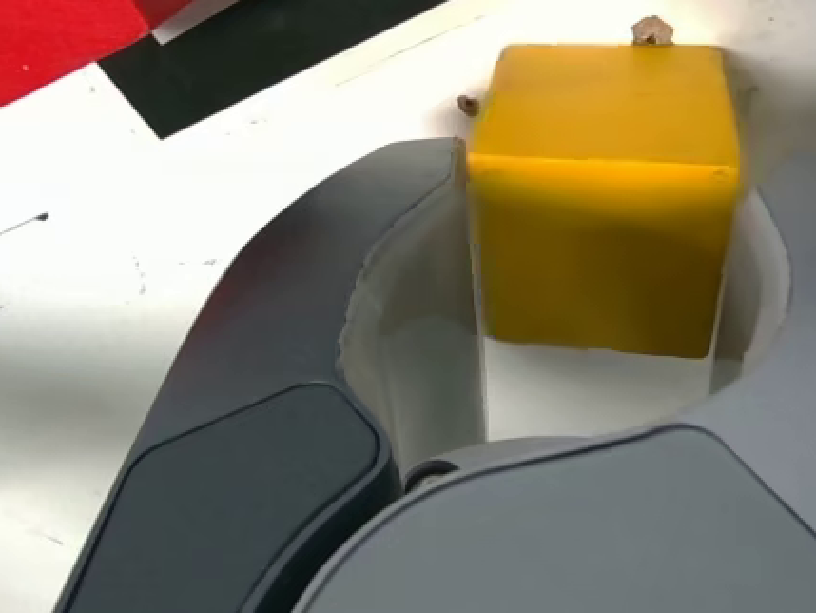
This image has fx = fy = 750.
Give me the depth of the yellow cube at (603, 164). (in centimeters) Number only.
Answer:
10.4
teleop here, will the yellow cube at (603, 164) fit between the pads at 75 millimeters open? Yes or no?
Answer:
Yes.
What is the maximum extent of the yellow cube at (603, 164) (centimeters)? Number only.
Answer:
5.3
